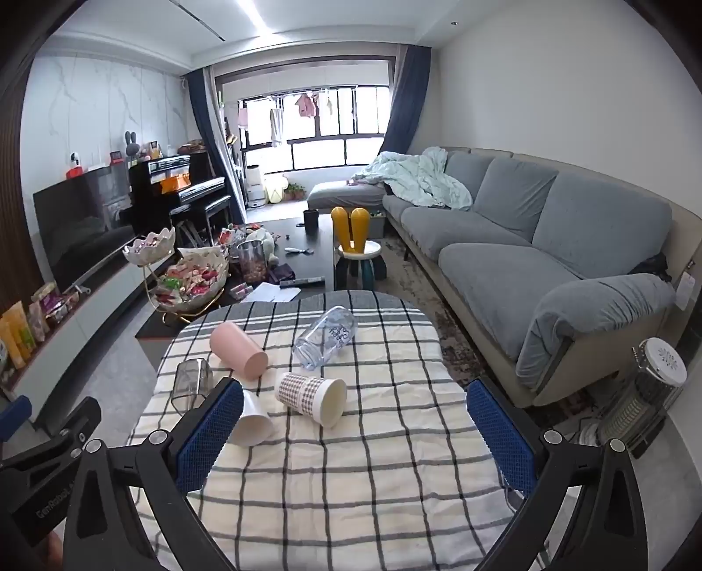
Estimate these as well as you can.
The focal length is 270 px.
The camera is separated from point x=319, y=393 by 0.34 m.
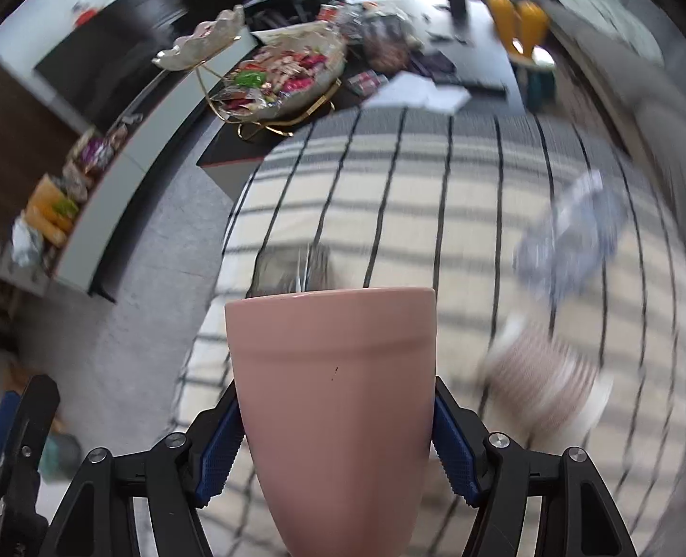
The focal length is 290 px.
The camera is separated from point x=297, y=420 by 0.07 m.
